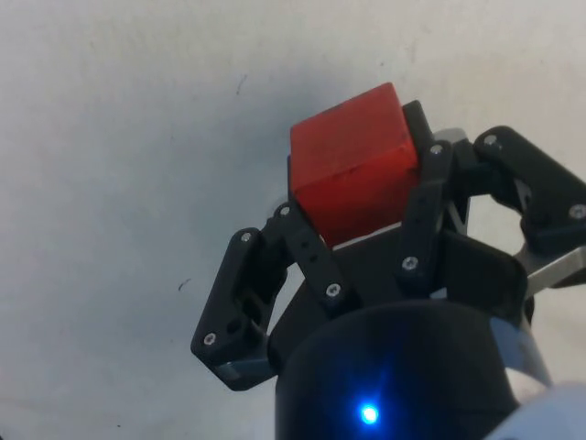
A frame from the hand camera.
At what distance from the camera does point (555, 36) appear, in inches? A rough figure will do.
I'd estimate 12 in.
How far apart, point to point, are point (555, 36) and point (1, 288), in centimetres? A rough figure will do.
Close to 42 cm.
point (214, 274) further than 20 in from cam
no
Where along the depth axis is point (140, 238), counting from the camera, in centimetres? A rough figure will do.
Somewhere near 40 cm.
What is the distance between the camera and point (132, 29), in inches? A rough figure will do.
It's about 12 in away.
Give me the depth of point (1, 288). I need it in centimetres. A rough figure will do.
Point (1, 288) sits about 43 cm away.
